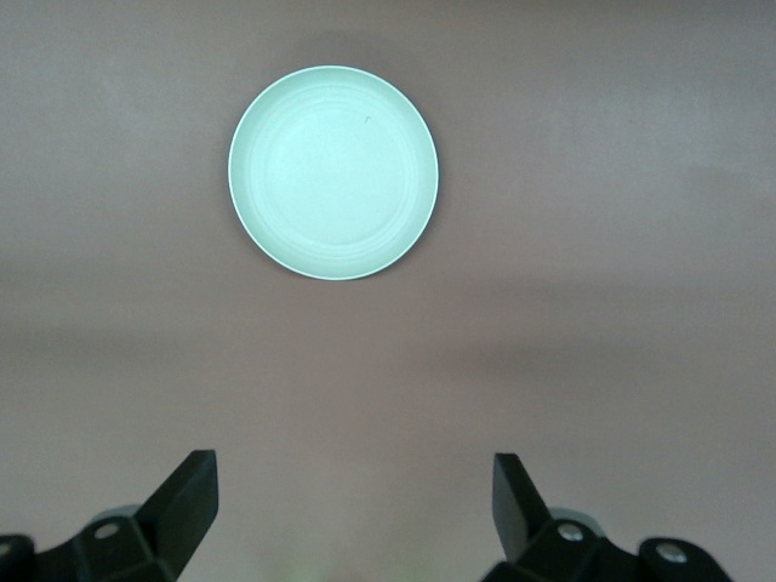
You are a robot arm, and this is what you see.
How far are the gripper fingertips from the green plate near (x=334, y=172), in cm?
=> Straight-line range from the fingertips to the green plate near (x=334, y=172): 41.5 cm.
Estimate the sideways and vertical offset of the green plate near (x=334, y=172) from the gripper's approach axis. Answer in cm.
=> The sideways and vertical offset from the gripper's axis to the green plate near (x=334, y=172) is 5.0 cm to the left and 15.1 cm up.
